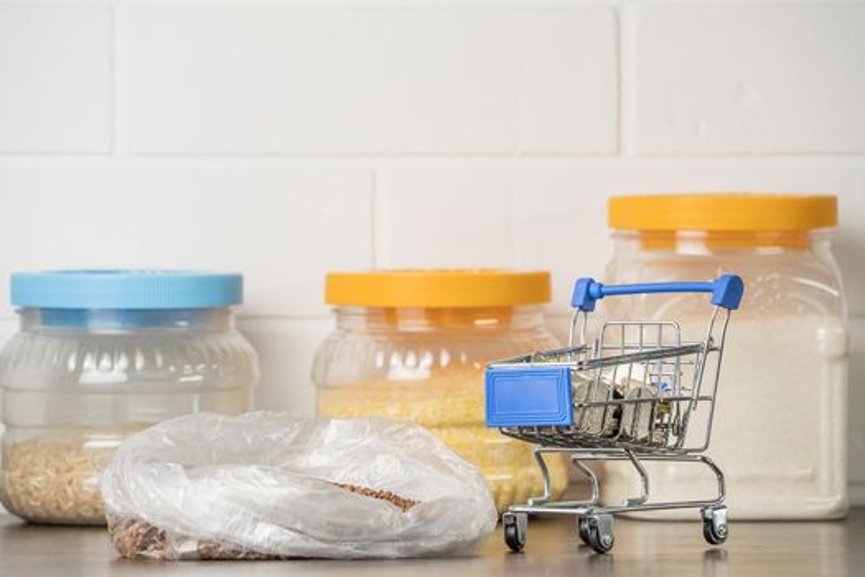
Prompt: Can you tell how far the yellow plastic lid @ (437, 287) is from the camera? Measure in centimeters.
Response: about 119.4 centimeters

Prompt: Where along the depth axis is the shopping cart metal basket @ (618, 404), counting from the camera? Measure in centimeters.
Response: about 109.1 centimeters

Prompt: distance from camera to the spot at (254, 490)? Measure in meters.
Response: about 1.077 meters

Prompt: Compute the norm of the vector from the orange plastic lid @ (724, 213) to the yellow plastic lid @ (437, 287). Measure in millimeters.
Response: about 139 millimeters

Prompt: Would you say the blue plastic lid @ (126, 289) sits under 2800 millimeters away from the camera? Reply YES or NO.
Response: YES

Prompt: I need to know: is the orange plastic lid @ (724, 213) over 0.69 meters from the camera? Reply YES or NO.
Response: YES

